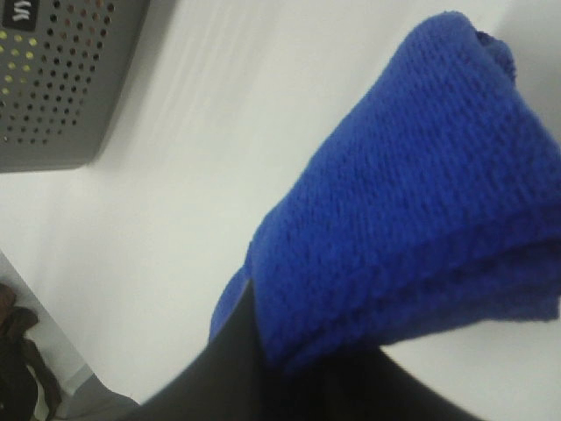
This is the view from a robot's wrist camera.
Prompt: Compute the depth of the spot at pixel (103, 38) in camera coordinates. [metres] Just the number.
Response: 0.365

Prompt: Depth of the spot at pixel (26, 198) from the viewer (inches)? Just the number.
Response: 20.2

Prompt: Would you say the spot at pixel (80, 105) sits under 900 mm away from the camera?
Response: yes

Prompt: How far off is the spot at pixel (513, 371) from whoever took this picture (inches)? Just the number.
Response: 9.7

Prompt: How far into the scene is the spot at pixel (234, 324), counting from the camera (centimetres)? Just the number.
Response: 9.1

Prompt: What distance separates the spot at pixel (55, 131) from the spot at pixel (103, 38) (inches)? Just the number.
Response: 3.5

